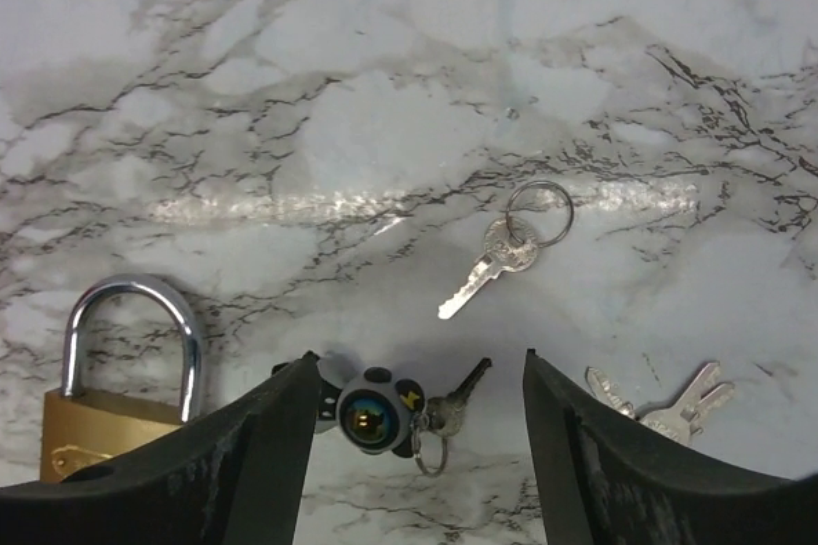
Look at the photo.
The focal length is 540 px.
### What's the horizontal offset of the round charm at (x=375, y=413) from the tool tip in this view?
Lining my fingers up with the round charm at (x=375, y=413) takes a sideways move of 15 millimetres to the left.

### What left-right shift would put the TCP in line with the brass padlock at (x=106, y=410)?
The horizontal offset in the image from the tool tip to the brass padlock at (x=106, y=410) is 117 millimetres to the left.

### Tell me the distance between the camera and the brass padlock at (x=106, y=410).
The brass padlock at (x=106, y=410) appears at a camera distance of 198 millimetres.

